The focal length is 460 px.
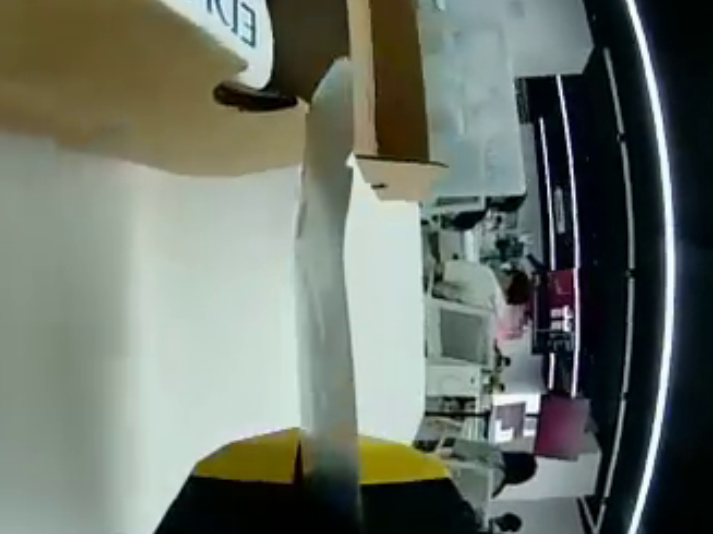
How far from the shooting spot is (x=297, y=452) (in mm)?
96

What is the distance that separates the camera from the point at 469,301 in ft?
8.02

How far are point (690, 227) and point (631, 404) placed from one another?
204.9 centimetres

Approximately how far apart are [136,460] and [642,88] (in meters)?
4.67

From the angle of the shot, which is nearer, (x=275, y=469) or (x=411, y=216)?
(x=275, y=469)

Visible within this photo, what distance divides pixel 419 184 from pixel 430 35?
0.90 metres

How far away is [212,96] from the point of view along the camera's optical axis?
0.374 feet

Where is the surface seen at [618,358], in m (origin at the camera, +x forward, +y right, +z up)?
(4.476, 2.930, -1.058)

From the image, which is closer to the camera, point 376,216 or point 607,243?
point 376,216

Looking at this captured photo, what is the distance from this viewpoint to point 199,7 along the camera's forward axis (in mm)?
124

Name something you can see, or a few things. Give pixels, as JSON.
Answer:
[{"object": "thin pale strip", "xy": [323, 284]}]

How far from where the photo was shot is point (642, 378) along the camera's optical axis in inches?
154.03

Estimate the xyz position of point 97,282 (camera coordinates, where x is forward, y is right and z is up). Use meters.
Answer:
(0.161, -0.101, -0.008)

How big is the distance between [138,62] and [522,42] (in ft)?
18.46

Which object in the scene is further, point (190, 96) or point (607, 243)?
point (607, 243)

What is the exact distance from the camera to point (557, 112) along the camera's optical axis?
4765mm

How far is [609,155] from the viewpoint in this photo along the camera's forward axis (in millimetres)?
4371

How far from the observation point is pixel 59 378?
0.458ft
